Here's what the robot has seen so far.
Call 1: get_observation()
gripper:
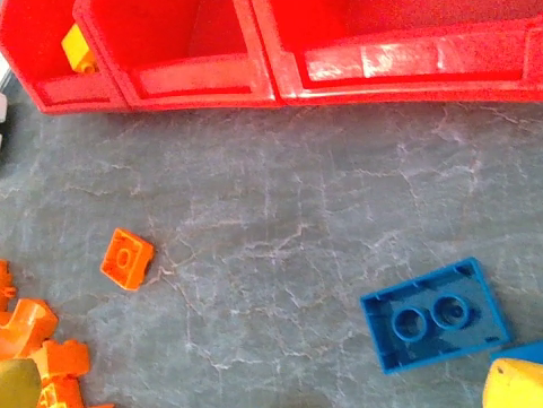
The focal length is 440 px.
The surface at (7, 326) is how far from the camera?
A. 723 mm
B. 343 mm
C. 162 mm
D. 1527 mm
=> B. 343 mm
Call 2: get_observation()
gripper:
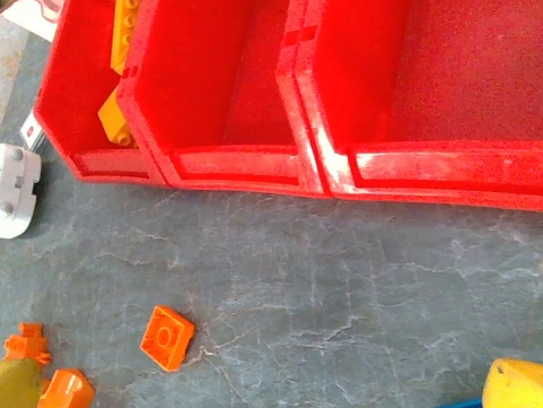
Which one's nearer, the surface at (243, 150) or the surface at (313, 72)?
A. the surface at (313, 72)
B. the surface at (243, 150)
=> A. the surface at (313, 72)
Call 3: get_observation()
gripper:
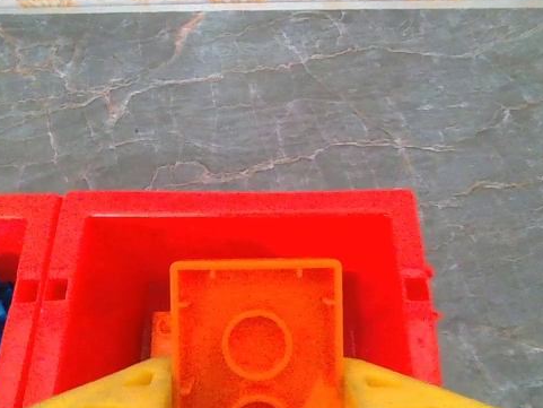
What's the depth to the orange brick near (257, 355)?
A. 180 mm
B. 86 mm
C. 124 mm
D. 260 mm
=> B. 86 mm
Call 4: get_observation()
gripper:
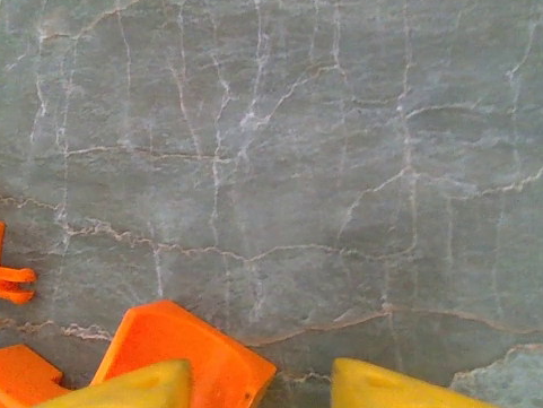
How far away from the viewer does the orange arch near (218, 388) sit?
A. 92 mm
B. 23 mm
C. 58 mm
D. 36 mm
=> A. 92 mm
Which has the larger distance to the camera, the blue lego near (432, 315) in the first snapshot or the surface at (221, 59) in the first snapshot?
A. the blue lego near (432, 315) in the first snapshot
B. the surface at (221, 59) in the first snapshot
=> B. the surface at (221, 59) in the first snapshot
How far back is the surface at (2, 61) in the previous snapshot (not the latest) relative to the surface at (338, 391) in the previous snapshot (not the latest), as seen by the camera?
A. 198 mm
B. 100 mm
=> A. 198 mm
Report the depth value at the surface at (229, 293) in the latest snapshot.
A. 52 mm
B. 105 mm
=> B. 105 mm
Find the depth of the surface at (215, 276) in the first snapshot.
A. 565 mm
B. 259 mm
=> B. 259 mm
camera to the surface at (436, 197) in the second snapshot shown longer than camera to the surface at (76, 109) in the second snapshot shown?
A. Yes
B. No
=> B. No
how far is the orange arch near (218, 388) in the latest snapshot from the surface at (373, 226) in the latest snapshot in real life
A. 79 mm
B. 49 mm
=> B. 49 mm
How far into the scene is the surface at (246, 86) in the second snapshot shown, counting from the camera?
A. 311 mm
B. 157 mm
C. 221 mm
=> A. 311 mm
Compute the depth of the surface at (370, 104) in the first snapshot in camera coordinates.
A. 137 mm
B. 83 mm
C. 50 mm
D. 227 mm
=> D. 227 mm
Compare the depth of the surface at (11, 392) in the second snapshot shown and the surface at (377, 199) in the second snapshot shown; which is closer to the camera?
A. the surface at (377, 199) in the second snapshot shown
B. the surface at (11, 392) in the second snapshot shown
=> B. the surface at (11, 392) in the second snapshot shown
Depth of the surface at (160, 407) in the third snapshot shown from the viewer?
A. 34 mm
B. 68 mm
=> B. 68 mm
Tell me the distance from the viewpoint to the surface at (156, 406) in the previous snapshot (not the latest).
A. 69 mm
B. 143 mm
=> A. 69 mm
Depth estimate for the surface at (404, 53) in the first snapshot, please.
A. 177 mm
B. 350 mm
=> A. 177 mm
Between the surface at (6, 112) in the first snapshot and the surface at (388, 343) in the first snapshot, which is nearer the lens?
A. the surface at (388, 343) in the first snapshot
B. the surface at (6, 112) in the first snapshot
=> A. the surface at (388, 343) in the first snapshot
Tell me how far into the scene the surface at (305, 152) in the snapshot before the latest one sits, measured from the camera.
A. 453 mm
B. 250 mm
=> B. 250 mm
